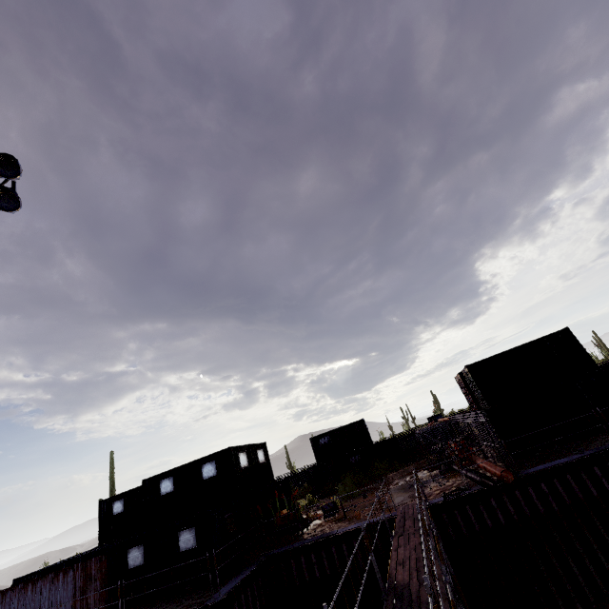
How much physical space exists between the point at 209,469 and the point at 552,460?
1683cm

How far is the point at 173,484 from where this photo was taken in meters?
17.5

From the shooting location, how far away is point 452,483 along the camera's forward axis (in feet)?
48.4

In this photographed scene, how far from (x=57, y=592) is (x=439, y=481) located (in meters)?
20.1

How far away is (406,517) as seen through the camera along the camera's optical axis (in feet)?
40.5

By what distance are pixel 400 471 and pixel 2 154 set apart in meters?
30.4

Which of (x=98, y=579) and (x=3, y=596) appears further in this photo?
(x=3, y=596)

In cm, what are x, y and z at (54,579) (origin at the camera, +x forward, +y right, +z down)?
(1509, -1238, 1366)

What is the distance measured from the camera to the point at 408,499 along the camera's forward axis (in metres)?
15.3

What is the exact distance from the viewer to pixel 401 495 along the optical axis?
1675cm

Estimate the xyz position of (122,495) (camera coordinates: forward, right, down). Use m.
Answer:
(20.97, -12.55, 13.14)

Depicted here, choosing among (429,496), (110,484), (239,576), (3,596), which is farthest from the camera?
(110,484)

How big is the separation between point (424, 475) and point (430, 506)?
826 centimetres

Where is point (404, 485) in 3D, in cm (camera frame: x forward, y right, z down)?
(1903, 627, 1133)

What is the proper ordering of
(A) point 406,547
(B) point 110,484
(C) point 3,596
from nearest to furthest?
1. (A) point 406,547
2. (C) point 3,596
3. (B) point 110,484

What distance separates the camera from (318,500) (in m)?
25.9

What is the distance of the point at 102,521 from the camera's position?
20719mm

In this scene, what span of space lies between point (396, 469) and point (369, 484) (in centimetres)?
358

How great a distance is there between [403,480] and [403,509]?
30.3 ft

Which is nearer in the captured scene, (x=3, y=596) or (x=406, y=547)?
(x=406, y=547)

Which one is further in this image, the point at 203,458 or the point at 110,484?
the point at 110,484

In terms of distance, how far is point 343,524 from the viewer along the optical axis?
14.8 meters

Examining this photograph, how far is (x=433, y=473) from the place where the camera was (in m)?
19.8
